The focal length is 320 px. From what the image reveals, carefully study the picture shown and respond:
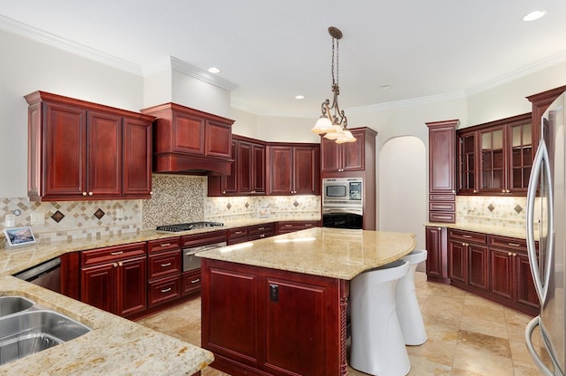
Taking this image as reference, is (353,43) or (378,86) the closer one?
(353,43)

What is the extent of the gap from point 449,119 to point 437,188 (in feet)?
4.05

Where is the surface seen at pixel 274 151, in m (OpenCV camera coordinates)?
(-0.17, -0.70, 6.05)

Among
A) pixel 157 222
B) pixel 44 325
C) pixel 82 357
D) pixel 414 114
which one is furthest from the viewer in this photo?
pixel 414 114

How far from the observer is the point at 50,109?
2.97 metres

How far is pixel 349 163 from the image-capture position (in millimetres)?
5701

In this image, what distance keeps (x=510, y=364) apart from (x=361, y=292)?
55.0 inches

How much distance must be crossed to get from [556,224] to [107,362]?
68.6 inches

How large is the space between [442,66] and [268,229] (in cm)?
361

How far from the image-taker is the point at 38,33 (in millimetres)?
3160

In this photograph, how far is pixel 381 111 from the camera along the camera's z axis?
19.7 ft

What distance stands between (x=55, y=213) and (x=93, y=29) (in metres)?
1.93

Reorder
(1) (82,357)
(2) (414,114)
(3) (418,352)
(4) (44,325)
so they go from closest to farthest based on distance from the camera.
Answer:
(1) (82,357) < (4) (44,325) < (3) (418,352) < (2) (414,114)

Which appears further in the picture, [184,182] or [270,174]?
[270,174]

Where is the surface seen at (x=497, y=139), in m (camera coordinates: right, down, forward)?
(2.97, -0.68, 4.39)

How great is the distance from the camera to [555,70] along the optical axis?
3863 mm

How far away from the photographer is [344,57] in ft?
12.7

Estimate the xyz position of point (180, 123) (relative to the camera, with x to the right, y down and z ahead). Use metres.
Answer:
(-1.27, -0.80, 3.93)

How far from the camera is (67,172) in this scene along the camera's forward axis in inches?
122

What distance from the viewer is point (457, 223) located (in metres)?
5.05

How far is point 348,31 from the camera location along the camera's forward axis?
3.22 m

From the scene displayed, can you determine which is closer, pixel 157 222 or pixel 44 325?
pixel 44 325

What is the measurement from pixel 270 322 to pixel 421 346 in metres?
1.55
